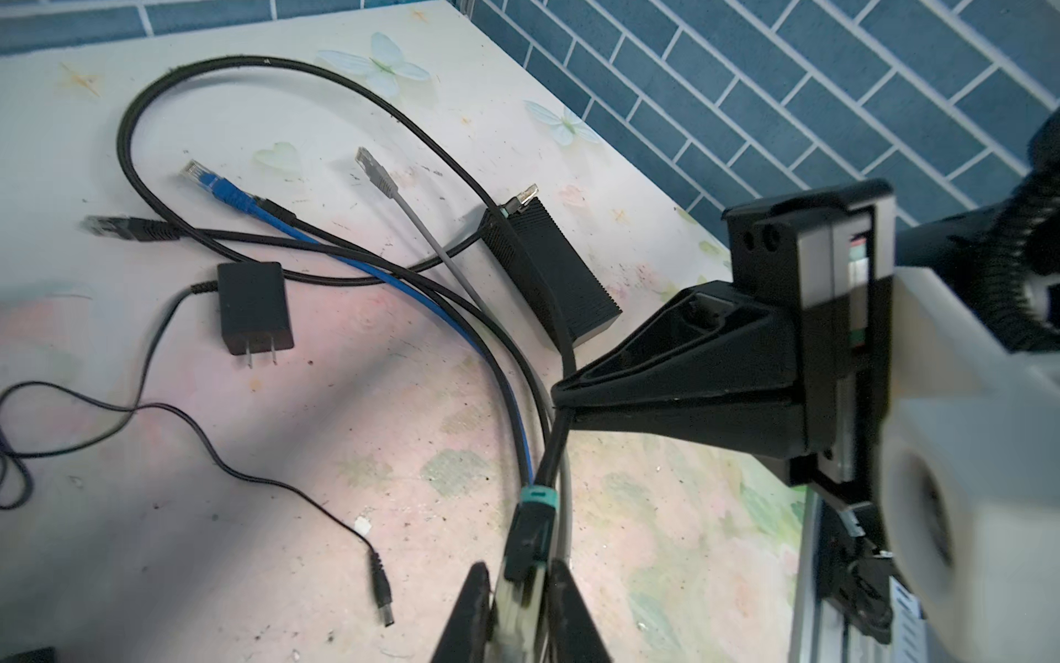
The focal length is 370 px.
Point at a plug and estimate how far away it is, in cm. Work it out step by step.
Pixel: (252, 293)
Edge pixels: (246, 262), (260, 352)
Span in pixels = sqrt((260 - 246)**2 + (352 - 262)**2) = 91 px
Real span ~ 5.5 cm
Distance from the camera = focal length * real span / span in pixels = 370 * 5.5 / 91 = 22.4 cm
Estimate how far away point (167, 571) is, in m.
0.183
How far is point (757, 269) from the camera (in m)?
0.124
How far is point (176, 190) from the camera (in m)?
0.270
